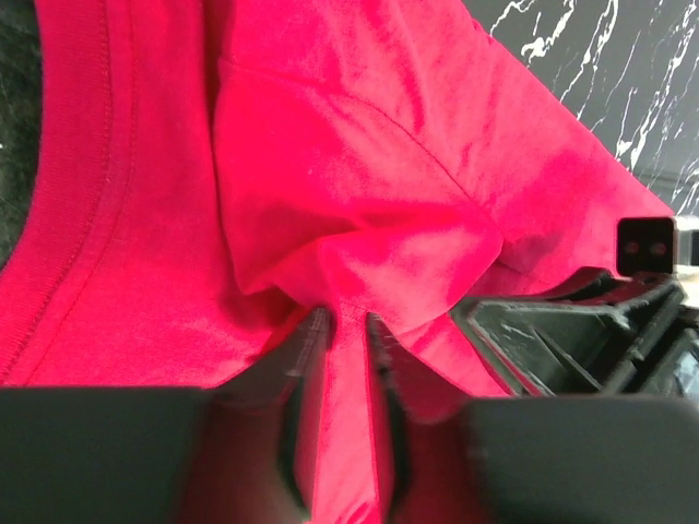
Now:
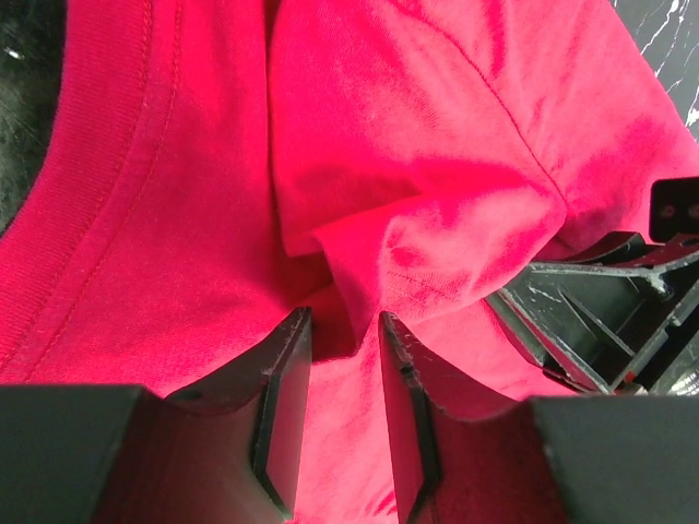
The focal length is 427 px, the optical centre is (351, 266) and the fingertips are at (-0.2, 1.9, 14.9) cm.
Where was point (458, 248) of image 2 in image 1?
[400, 276]
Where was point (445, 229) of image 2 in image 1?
[386, 261]
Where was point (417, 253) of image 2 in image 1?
[362, 282]
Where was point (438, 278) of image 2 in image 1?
[380, 307]
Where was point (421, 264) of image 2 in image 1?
[364, 293]
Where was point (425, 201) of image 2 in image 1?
[365, 236]
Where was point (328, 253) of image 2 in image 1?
[280, 286]
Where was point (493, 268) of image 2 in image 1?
[435, 293]
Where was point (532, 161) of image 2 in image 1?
[465, 197]
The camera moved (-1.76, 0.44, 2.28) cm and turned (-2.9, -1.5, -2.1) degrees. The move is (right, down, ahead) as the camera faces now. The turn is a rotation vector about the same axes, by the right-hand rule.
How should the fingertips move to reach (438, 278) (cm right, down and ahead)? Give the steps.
Match in image 1: (380, 307)
Lens distortion: small
With the camera's turn undone = (380, 307) rotated by (2.9, 1.5, 2.1) degrees = (390, 287)
Parallax in x = 390 - 438 = -48 px
Pixels from centre = 390 - 351 = 39 px
Depth = (focal length · move right - pixels from centre · move ahead) / parallax = (427 · (-1.76) - 39 · 2.28) / (-48) = (-751.52 - 88.92) / (-48) = -840.44 / (-48) = 17.5 cm
Right of the camera = (x - centre x) · depth / focal length = (438 - 351) · 17.5 / 427 = 3.6 cm
Down from the camera = (y - centre y) · depth / focal length = (278 - 266) · 17.5 / 427 = 0.5 cm
From the fingertips = (right, down, depth) - fingertips = (3.6, 0.5, 17.5) - (-0.2, 1.9, 14.9) = (3.8, -1.4, 2.6) cm
Is that point where the fingertips would close? no
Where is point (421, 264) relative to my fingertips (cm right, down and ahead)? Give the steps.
Match in image 1: (364, 293)
Lens distortion: small
With the camera's turn undone = (364, 293) rotated by (2.9, 1.5, 2.1) degrees = (375, 272)
Parallax in x = 375 - 421 = -46 px
Pixels from centre = 375 - 351 = 24 px
Depth = (focal length · move right - pixels from centre · move ahead) / parallax = (427 · (-1.76) - 24 · 2.28) / (-46) = (-751.52 - 54.72) / (-46) = -806.24 / (-46) = 17.5 cm
Right of the camera = (x - centre x) · depth / focal length = (421 - 351) · 17.5 / 427 = 2.9 cm
Down from the camera = (y - centre y) · depth / focal length = (264 - 266) · 17.5 / 427 = -0.1 cm
From the fingertips = (right, down, depth) - fingertips = (2.9, -0.1, 17.5) - (-0.2, 1.9, 14.9) = (3.1, -2.0, 2.6) cm
Is that point where the fingertips would close? no
